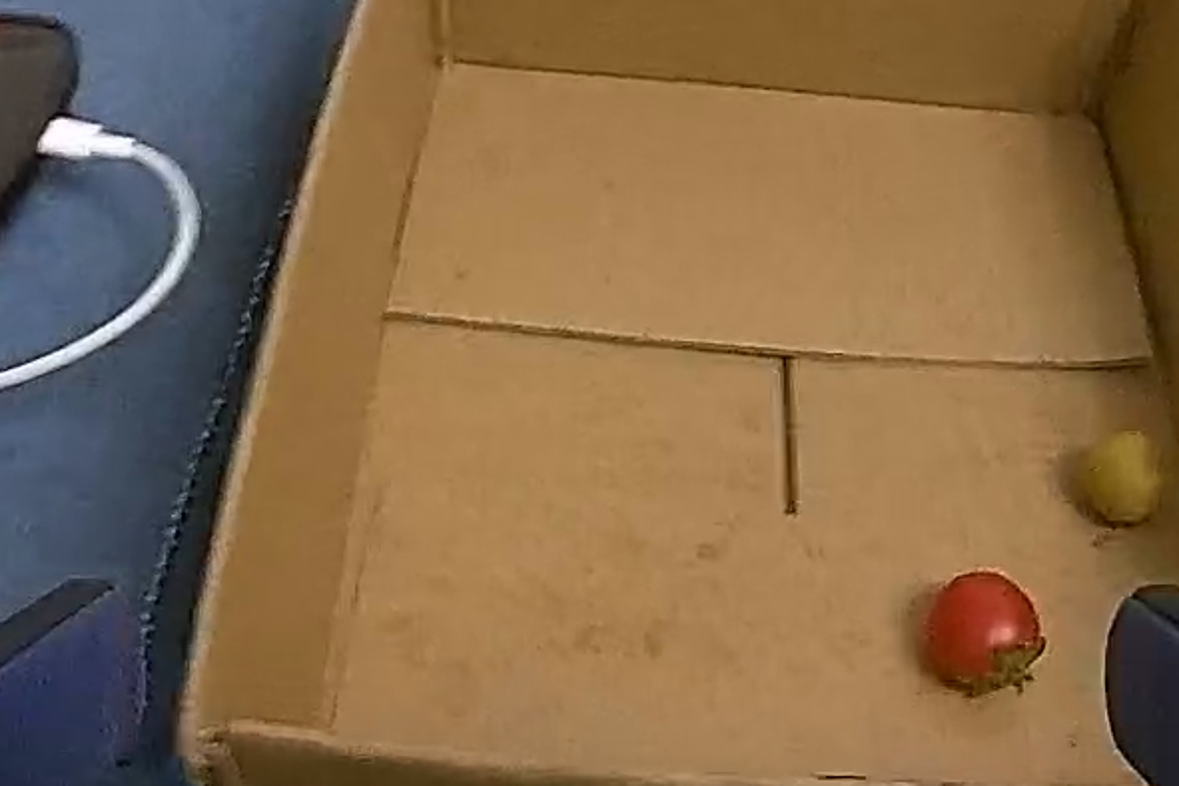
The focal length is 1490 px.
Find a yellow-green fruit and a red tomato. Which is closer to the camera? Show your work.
Yellow-green fruit: pixel (1124, 467), depth ≈ 43.7 cm
Red tomato: pixel (978, 637), depth ≈ 39.4 cm
Depths: 39.4 < 43.7
Closer: red tomato
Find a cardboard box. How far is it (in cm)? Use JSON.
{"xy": [735, 242], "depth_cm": 52.4}
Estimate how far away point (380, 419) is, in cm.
46.1
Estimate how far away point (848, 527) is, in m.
0.445
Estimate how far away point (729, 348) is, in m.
0.493
